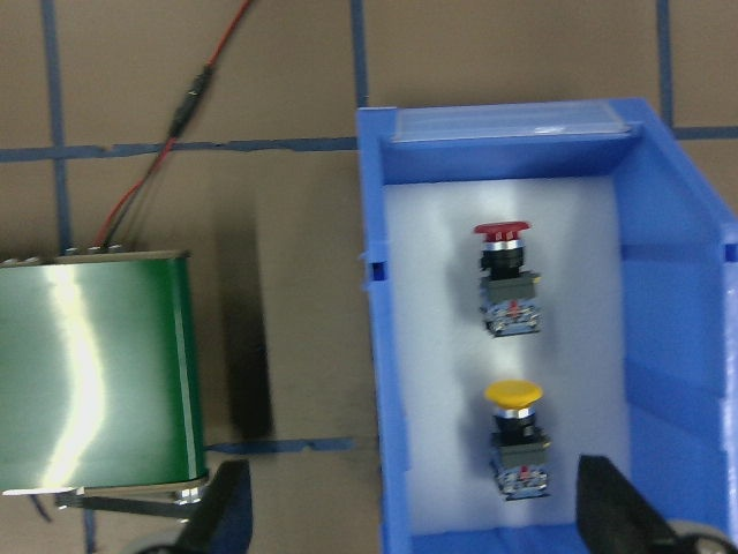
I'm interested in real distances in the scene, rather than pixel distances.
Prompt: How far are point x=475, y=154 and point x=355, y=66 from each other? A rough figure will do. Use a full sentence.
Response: Between point x=475, y=154 and point x=355, y=66, the distance is 128 mm.

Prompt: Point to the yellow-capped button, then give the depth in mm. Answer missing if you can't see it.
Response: x=514, y=434, 385 mm

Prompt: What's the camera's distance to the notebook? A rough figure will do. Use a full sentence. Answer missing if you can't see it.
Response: missing

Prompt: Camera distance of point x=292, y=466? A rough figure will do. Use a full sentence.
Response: The camera's distance to point x=292, y=466 comes out to 434 mm.

